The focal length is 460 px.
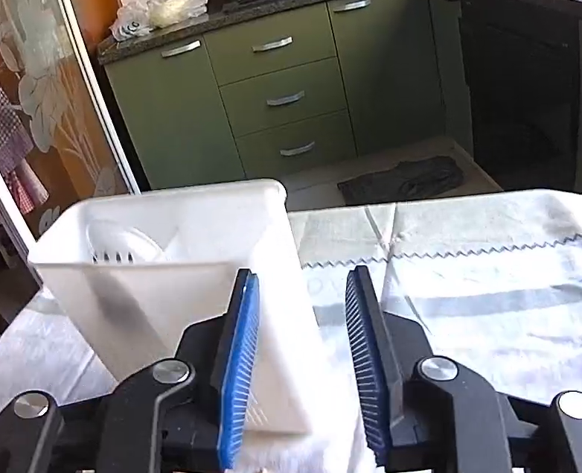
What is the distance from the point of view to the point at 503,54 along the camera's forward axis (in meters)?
1.137

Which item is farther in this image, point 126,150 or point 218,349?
point 126,150

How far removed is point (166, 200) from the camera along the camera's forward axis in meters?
0.251

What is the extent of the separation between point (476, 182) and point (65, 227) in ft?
5.336

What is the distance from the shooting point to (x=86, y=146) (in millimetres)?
1378

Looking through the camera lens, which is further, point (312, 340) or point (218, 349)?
point (312, 340)

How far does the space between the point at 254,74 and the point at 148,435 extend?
1.704 meters

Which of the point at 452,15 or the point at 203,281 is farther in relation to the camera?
the point at 452,15

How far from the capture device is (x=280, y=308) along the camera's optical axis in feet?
0.709

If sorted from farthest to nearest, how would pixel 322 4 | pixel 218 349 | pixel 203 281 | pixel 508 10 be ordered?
pixel 322 4
pixel 508 10
pixel 203 281
pixel 218 349

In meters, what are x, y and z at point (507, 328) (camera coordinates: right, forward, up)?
(0.156, 0.303, -0.070)

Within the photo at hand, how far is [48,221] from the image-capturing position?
1.044 m

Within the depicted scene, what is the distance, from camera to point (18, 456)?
5.8 centimetres

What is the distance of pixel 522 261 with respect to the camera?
1.143 feet

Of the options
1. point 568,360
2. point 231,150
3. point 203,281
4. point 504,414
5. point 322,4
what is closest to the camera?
point 504,414

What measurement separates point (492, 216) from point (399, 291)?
129mm

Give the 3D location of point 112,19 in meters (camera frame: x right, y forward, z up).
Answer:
(-0.807, 1.764, 0.939)

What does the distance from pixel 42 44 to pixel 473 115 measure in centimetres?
146.4

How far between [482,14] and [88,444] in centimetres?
142.3

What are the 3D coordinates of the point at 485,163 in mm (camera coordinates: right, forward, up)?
(710, 1553, 251)

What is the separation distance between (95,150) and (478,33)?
1322mm

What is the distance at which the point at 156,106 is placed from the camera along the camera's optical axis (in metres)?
1.669

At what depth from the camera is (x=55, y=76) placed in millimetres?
1217
